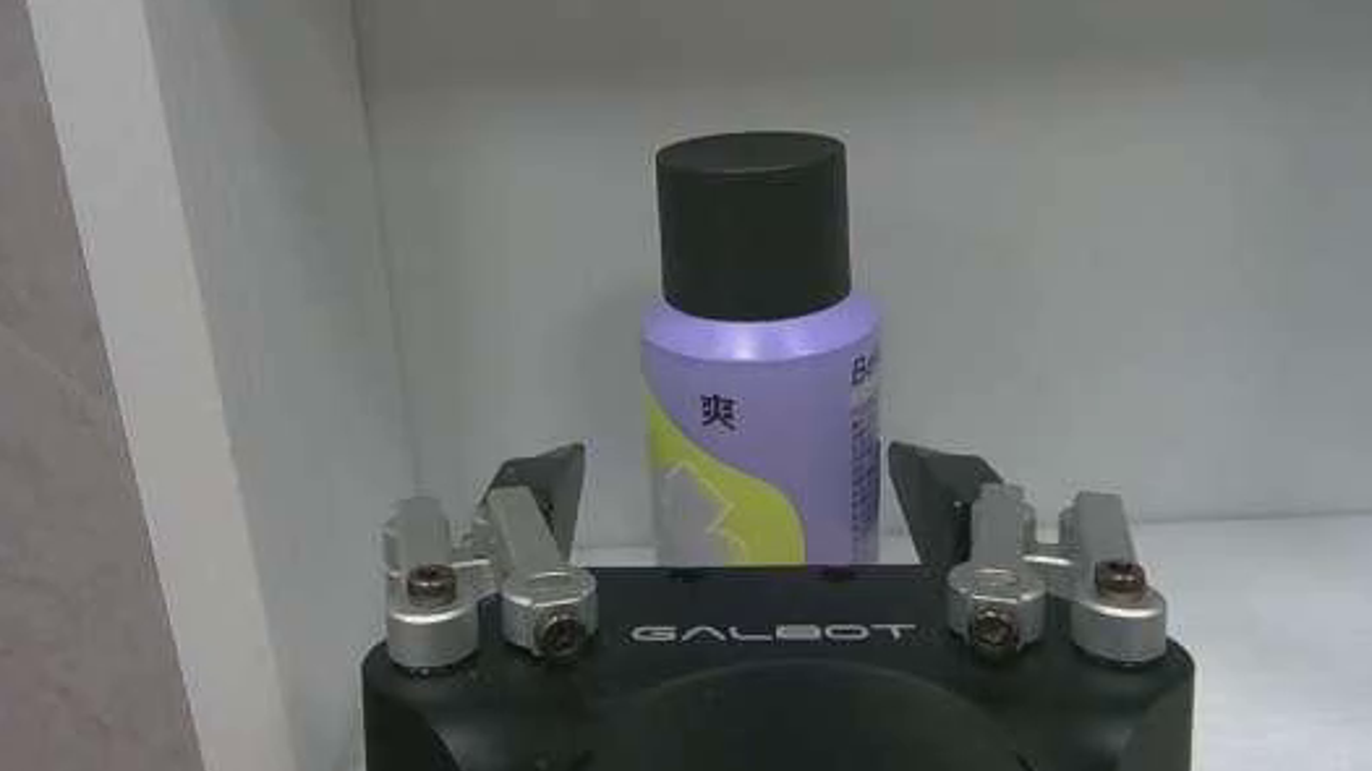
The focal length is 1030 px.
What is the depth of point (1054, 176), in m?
0.24
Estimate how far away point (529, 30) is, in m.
0.23
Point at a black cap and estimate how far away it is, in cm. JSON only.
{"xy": [753, 220], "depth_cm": 17.0}
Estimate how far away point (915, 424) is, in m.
0.26
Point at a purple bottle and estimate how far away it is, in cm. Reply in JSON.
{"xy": [761, 343], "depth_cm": 17.3}
